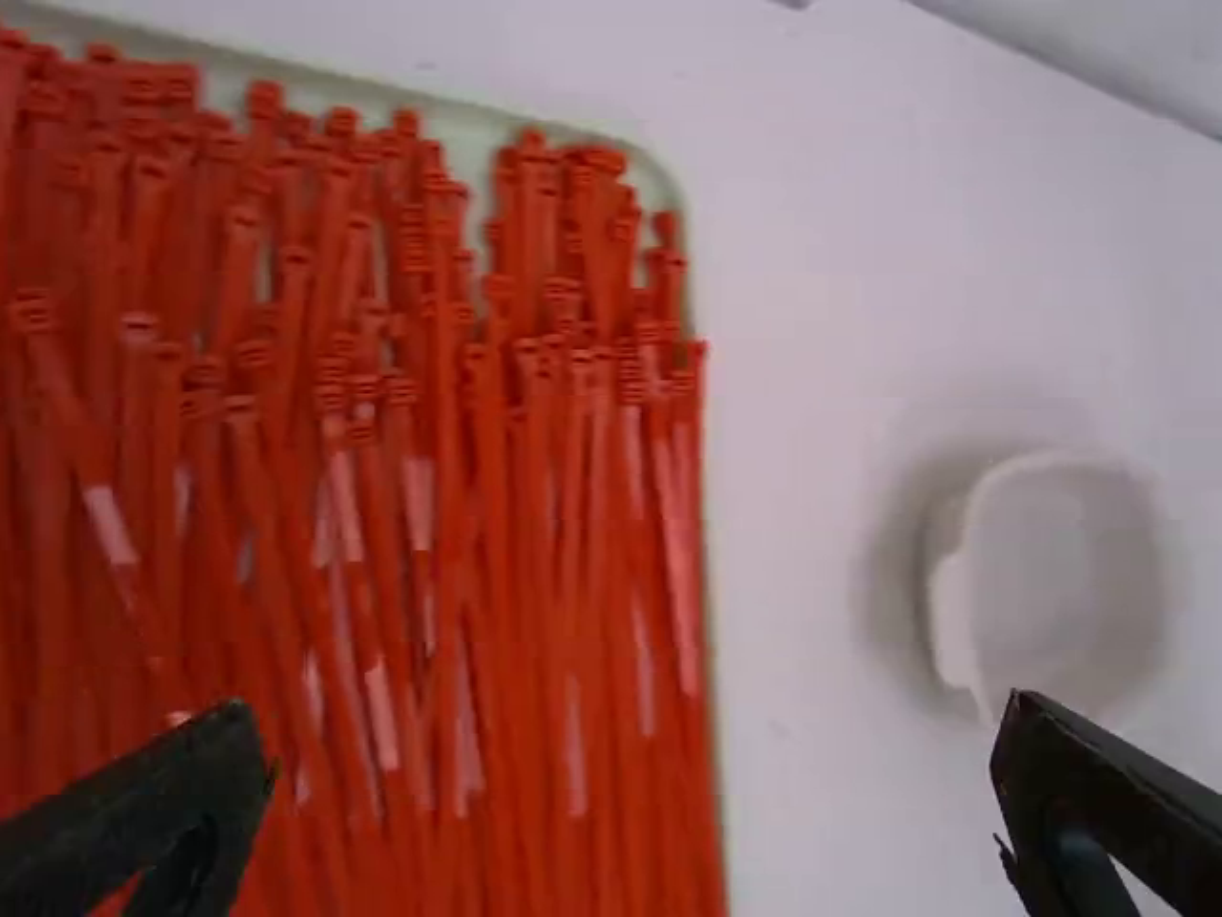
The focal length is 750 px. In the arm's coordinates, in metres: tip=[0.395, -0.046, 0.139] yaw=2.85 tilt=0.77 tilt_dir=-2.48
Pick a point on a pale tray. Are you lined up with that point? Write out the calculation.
Pale tray: pixel (468, 144)
Where the gripper would land if it went straight down: (381, 644)
Offset right in the image: about 0.022 m
Offset up in the image: about 0.174 m
Image right, in the arm's axes = (cos(yaw), sin(yaw)) = (cos(2.85), sin(2.85)) = (-0.958, 0.287)
Image up, in the arm's axes = (-sin(yaw), cos(yaw)) = (-0.287, -0.958)
Move = offset right * image right + offset up * image up = 0.022 * (-0.958, 0.287) + 0.174 * (-0.287, -0.958) = (-0.071, -0.160) m
Target = tip + move = (0.395, -0.046) + (-0.071, -0.160) = (0.324, -0.206) m
Distance to move = sqrt((-0.071)^2 + (-0.160)^2) = 0.175 m
Lined up (within 0.02 m)? 0.175 >= 0.02, so no
